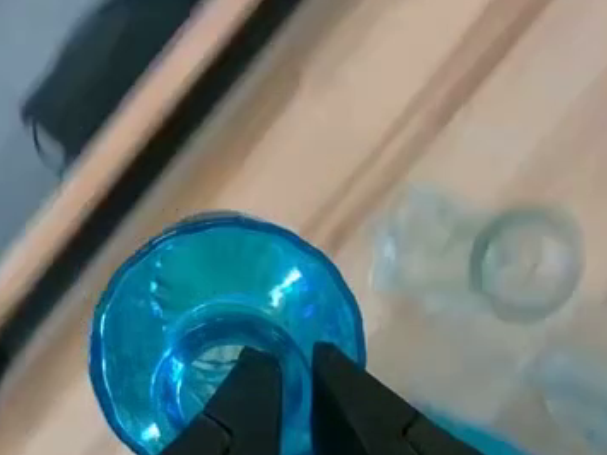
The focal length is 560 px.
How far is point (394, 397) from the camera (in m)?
0.081
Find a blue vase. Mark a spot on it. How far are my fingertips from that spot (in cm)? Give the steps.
Where the fingertips would meet: at (299, 371), depth: about 11.0 cm
Blue vase: at (228, 288), depth: about 11.6 cm
Forward = object depth - fingertip depth = 11.6 - 11.0 = 0.6 cm
Right of the fingertips: about -1.4 cm
Down from the fingertips: about -1.6 cm
Distance = sqrt(forward^2 + right^2 + down^2) = sqrt(0.6^2 + (-1.4)^2 + (-1.6)^2) = 2.2 cm
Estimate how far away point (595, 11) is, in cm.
29.5
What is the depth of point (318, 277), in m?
0.117
